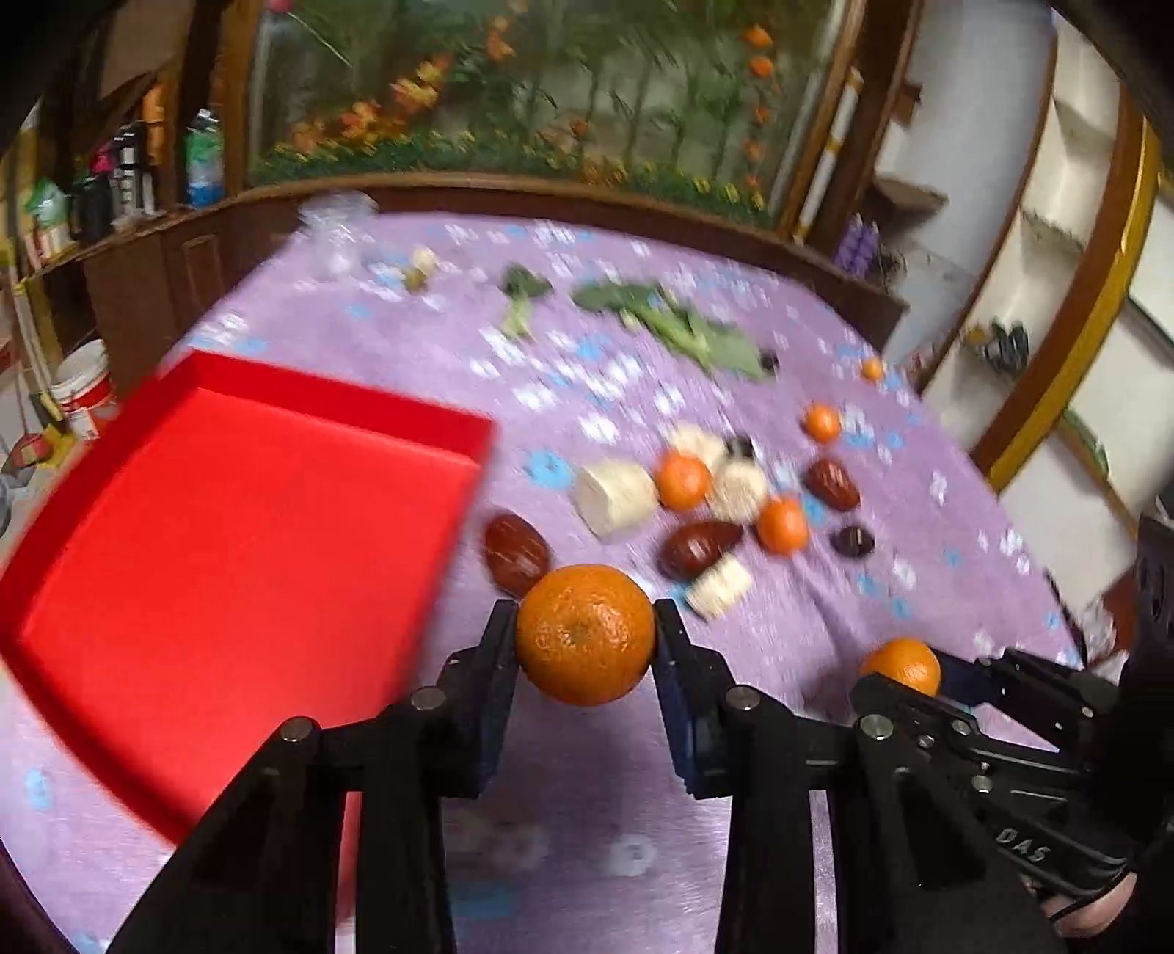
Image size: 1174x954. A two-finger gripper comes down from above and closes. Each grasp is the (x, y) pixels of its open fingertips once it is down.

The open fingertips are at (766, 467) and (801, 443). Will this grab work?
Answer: No

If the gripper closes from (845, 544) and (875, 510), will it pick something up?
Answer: No

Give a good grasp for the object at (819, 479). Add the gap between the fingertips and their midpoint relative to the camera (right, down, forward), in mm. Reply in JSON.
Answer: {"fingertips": [[787, 481], [866, 505]], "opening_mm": 76, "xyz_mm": [175, 0, 290]}

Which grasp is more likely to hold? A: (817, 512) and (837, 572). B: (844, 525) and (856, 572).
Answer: B

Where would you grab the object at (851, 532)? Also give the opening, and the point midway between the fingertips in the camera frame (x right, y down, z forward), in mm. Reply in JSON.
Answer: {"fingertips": [[832, 524], [867, 572]], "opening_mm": 41, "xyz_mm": [174, 35, 259]}

